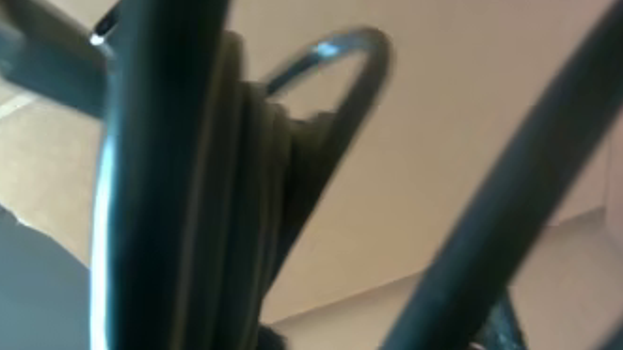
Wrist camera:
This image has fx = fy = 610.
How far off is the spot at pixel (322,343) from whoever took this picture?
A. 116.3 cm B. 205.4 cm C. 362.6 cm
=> A
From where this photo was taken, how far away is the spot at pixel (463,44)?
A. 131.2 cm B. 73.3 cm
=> B
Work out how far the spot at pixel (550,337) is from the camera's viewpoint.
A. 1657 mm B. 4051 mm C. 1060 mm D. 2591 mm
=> C
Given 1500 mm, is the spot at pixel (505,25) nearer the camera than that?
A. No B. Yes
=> B
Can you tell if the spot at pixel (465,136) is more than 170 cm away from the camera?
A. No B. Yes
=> A
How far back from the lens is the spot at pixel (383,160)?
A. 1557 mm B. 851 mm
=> B
